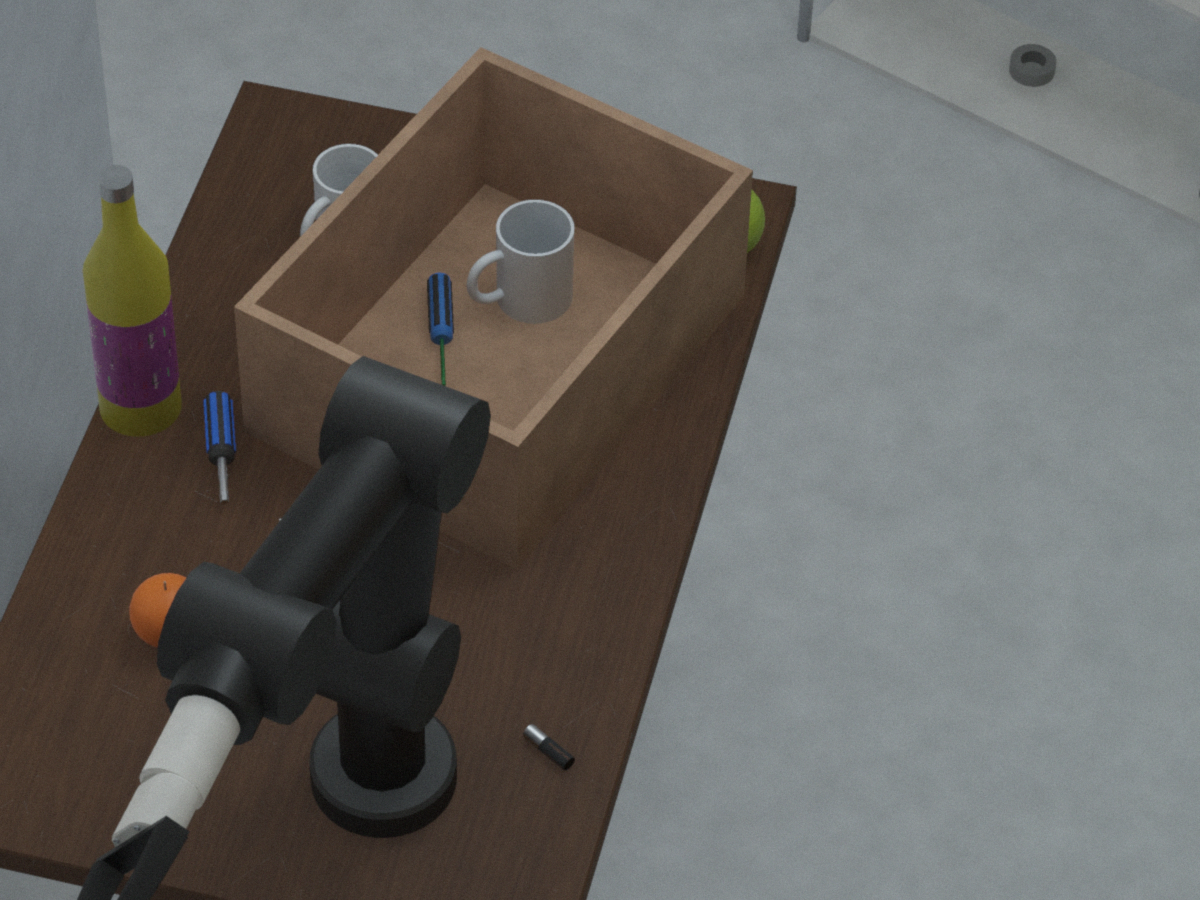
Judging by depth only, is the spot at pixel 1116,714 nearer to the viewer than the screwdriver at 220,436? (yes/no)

no

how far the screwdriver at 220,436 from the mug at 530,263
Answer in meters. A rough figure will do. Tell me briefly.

Between the screwdriver at 220,436 and the mug at 530,263, the distance is 0.3 metres.

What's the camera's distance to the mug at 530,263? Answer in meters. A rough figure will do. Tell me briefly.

The range from the camera to the mug at 530,263 is 3.5 metres.

